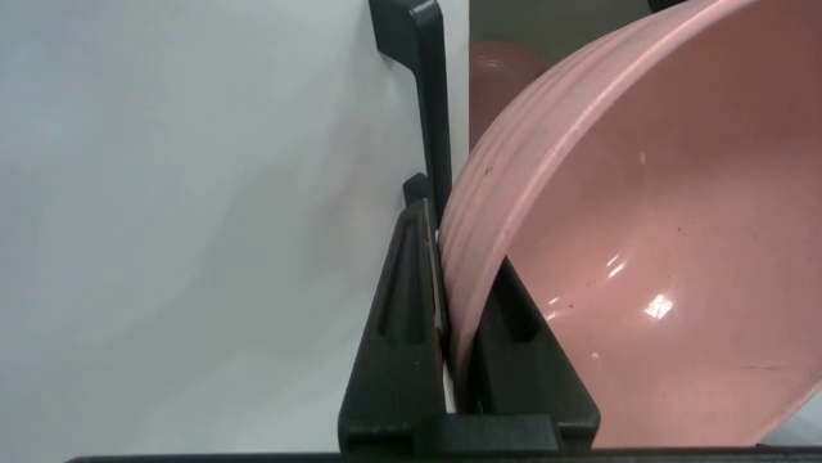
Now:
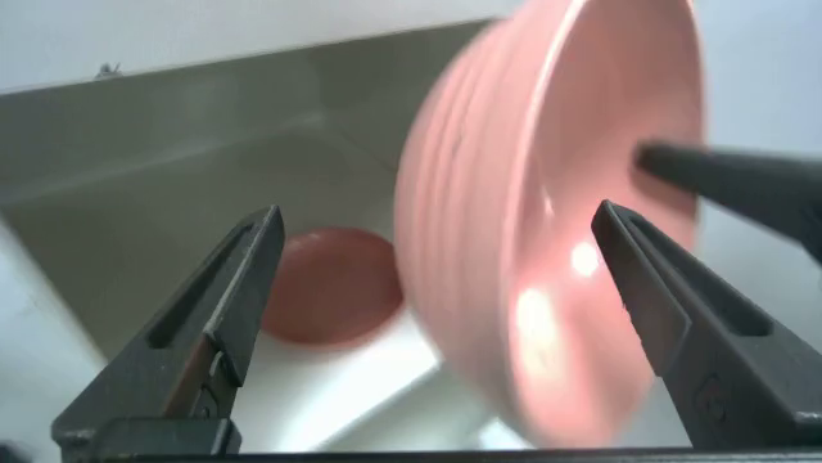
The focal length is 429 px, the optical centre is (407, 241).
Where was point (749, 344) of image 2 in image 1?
on the gripper
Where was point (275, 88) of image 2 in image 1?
out of view
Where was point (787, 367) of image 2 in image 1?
on the gripper
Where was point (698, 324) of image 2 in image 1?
on the gripper
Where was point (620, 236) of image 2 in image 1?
on the gripper
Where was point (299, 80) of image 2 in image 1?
out of view
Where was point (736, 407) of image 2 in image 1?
on the gripper
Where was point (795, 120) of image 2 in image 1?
out of view
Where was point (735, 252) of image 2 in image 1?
out of view
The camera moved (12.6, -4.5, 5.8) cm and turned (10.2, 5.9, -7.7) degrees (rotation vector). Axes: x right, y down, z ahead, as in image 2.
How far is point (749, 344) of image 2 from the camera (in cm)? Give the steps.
Match in image 1: it moves with the camera, so can't triangulate
Depth by eye ~ 7.9 cm
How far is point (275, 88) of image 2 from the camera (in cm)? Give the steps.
Match in image 1: out of view, so can't triangulate
Depth by eye ~ 71.9 cm
